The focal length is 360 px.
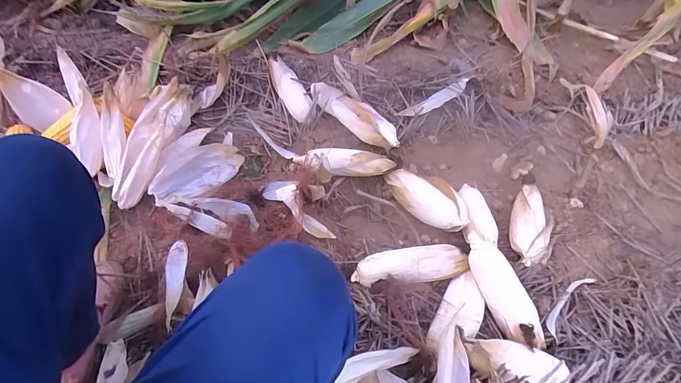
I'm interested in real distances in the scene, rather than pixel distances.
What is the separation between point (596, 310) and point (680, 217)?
356 mm

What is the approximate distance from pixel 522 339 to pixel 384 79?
2.363 ft

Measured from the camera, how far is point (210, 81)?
3.265ft

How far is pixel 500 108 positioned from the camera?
100.1cm

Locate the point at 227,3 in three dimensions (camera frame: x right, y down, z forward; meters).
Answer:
(-0.330, -0.544, 1.024)

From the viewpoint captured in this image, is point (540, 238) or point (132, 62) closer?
point (540, 238)

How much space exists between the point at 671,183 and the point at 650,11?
0.561m

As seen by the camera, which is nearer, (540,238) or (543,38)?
(540,238)

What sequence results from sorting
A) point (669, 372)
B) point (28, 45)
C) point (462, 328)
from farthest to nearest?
point (28, 45), point (669, 372), point (462, 328)

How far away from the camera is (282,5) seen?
1020 mm

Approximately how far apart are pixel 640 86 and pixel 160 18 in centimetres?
140.8

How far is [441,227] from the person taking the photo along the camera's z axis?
776mm

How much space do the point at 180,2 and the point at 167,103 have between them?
0.372 metres

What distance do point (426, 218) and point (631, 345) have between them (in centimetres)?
44.7

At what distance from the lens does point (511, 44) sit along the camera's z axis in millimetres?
1132

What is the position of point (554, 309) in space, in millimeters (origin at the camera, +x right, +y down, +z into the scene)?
(415, 230, 716)

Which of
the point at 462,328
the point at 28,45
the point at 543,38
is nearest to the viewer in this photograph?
the point at 462,328

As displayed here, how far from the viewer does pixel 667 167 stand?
94.0 cm

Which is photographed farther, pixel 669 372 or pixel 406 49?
pixel 406 49

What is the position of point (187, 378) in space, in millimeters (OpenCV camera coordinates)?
(-126, 153, 292)

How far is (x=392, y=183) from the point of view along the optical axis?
83.4 centimetres

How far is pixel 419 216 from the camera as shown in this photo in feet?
2.589

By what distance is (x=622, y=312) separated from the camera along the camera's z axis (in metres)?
0.733
